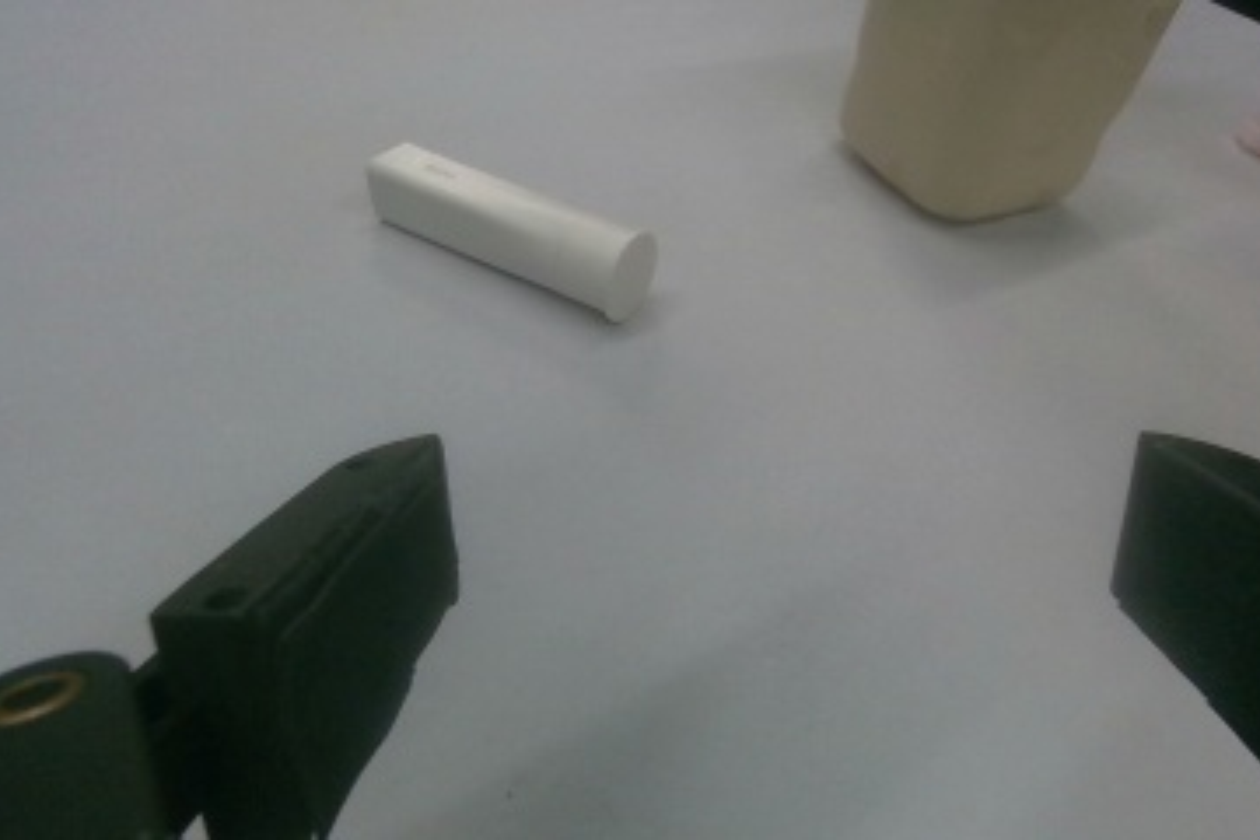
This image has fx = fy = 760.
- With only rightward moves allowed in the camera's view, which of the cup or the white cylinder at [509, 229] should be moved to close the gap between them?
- The white cylinder.
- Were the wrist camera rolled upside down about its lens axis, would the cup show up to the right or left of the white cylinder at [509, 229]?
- Left.
